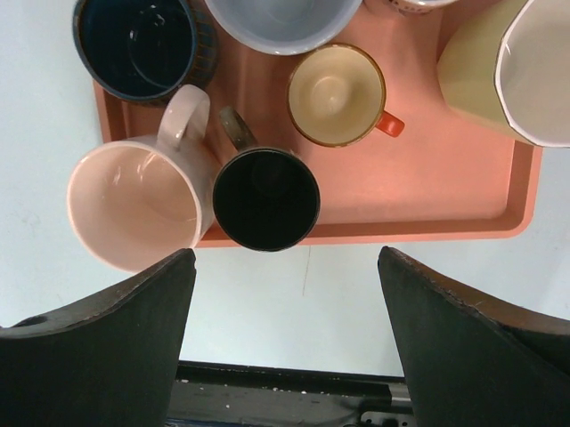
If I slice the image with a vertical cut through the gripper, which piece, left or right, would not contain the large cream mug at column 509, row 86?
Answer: left
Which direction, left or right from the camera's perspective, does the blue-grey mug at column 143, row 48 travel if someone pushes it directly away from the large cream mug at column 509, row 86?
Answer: left
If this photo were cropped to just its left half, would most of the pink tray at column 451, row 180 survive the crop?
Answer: no
